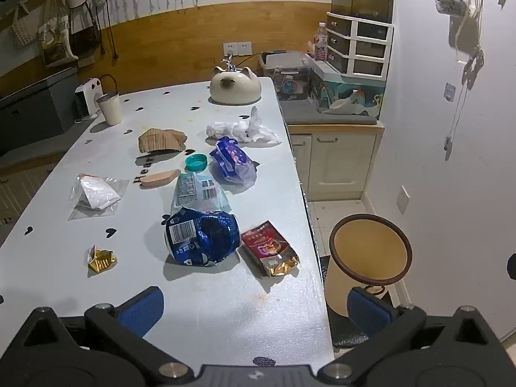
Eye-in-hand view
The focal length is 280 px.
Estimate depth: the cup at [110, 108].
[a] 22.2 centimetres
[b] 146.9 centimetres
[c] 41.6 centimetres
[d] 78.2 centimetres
[d] 78.2 centimetres
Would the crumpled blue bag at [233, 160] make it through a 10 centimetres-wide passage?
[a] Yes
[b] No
[a] Yes
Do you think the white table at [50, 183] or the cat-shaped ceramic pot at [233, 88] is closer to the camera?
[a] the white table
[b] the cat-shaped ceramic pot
[a] the white table
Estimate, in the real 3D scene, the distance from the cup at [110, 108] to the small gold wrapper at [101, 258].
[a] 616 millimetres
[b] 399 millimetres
[a] 616 millimetres
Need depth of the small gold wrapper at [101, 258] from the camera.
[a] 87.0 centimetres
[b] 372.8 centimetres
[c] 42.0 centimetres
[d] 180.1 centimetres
[c] 42.0 centimetres
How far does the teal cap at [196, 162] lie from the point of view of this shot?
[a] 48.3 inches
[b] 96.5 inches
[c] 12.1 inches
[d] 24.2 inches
[d] 24.2 inches
